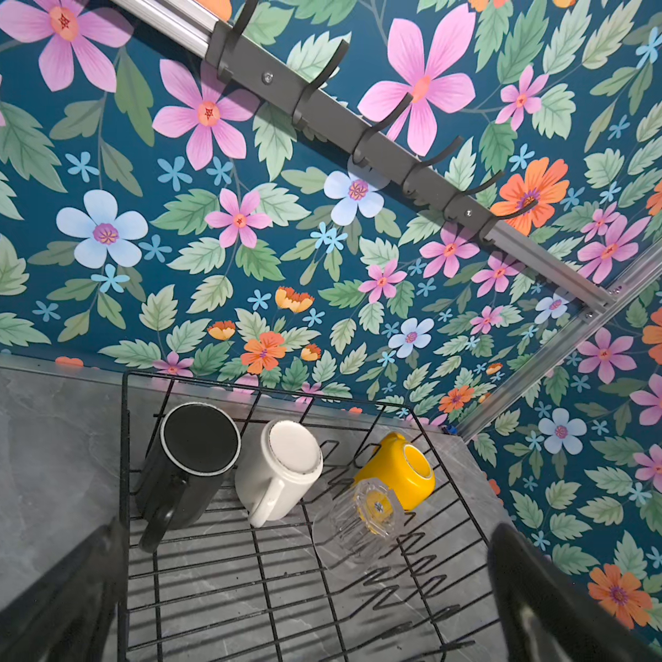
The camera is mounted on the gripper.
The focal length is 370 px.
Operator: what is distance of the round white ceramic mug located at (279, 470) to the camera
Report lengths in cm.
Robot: 40.0 centimeters
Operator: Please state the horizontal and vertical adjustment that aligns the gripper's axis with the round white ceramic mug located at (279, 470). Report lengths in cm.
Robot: 2.7 centimeters left, then 21.3 centimeters down
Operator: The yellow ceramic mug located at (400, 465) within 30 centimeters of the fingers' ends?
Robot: No
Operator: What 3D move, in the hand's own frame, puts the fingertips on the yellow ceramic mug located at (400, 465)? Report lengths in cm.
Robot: 12.6 centimeters right, then 27.1 centimeters down, then 29.7 centimeters forward
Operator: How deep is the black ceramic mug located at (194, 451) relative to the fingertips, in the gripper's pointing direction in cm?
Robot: 20.3 centimeters
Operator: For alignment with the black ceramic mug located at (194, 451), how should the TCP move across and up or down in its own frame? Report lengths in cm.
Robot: 10.2 centimeters left, then 15.8 centimeters down
